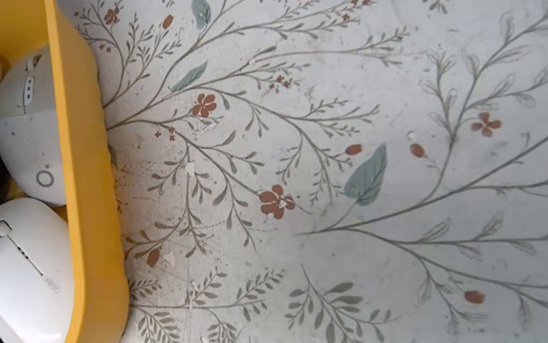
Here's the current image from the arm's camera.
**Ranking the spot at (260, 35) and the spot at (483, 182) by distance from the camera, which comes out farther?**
It would be the spot at (260, 35).

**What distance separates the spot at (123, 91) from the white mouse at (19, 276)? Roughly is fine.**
approx 135 mm

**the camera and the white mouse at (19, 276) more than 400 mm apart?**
no

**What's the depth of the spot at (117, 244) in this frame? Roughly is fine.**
It's about 228 mm away.

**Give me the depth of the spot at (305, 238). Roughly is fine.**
The spot at (305, 238) sits about 230 mm away.

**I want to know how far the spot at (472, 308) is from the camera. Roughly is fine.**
The camera is 210 mm from the spot at (472, 308).

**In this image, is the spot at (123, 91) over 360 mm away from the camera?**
no

